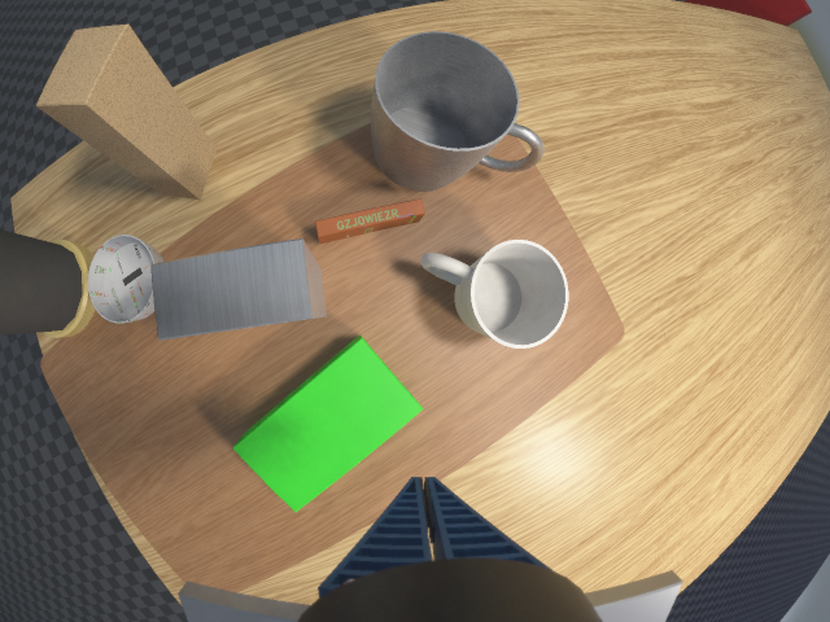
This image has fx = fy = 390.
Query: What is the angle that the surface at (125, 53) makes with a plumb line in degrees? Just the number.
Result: 0
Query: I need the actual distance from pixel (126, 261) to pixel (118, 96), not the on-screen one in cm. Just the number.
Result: 18.0
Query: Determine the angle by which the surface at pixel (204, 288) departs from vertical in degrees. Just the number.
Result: 90
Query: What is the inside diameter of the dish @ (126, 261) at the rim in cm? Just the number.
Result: 7.0
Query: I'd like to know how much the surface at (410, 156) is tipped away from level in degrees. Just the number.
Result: 89
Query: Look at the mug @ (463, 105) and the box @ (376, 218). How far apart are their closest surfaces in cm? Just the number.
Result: 1.1
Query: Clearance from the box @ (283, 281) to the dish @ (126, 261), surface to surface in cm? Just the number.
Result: 5.3
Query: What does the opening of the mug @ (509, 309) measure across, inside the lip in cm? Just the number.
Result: 7.2
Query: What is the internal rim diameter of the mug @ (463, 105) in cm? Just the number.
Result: 9.2
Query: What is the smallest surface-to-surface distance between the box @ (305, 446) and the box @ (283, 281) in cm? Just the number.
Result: 2.8
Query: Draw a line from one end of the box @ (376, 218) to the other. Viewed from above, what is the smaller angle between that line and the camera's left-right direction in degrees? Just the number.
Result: 14
